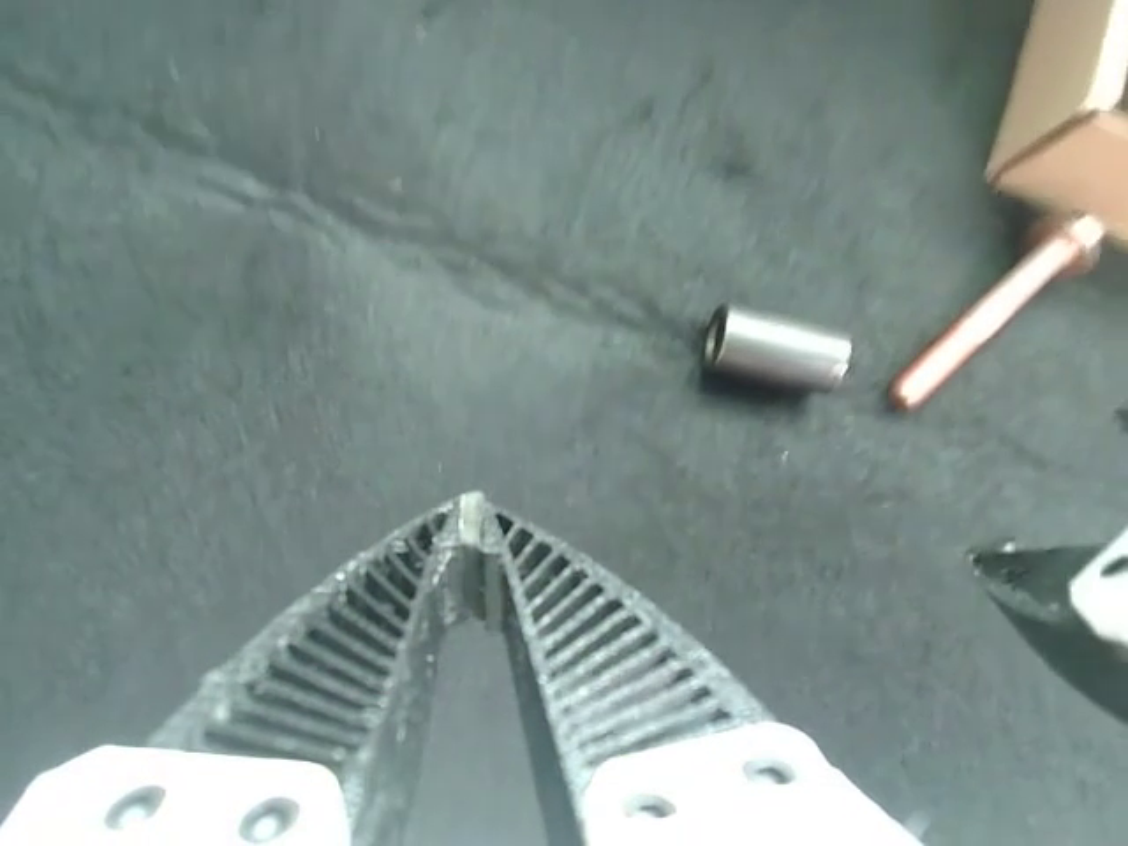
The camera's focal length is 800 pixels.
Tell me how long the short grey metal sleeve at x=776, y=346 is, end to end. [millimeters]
Approximately 36mm
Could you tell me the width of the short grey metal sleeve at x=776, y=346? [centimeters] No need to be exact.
Approximately 2cm
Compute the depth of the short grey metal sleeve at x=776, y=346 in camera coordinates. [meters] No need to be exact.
Approximately 0.20m
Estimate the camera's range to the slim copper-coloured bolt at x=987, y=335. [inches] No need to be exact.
Approximately 8in
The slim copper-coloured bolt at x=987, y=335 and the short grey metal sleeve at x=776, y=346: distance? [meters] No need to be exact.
Approximately 0.06m
